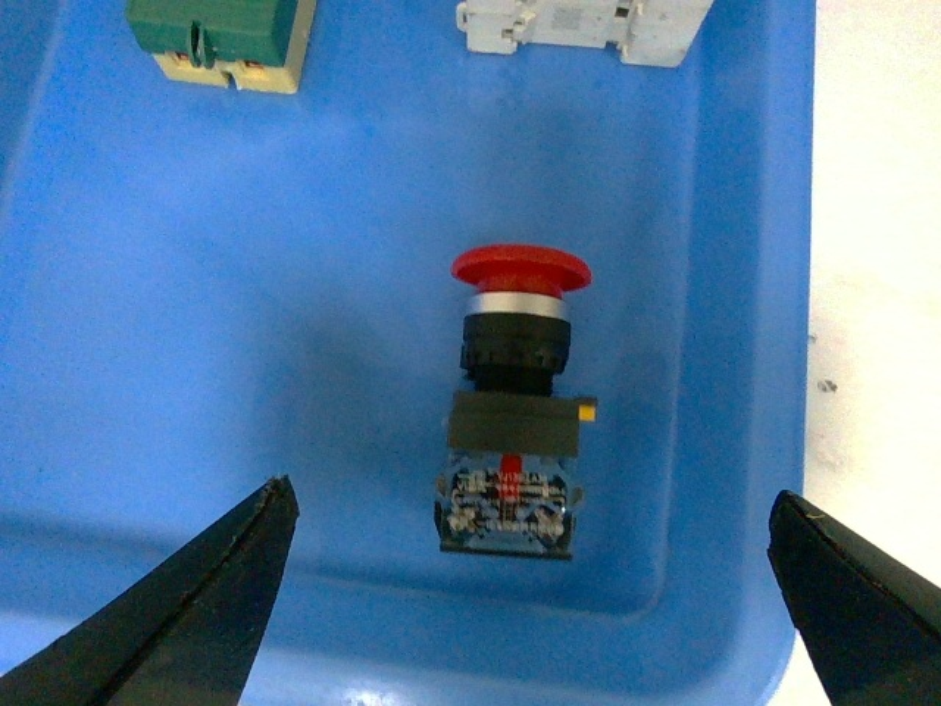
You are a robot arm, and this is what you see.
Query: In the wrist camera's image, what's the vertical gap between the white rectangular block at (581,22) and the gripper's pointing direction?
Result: up by 7.0 cm
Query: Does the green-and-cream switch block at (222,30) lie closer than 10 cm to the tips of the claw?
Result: no
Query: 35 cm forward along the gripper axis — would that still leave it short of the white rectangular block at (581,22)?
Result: no
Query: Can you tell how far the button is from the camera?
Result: 14.4 cm
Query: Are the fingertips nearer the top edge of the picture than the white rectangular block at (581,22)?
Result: no
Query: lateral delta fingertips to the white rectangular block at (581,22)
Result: right by 2.8 cm
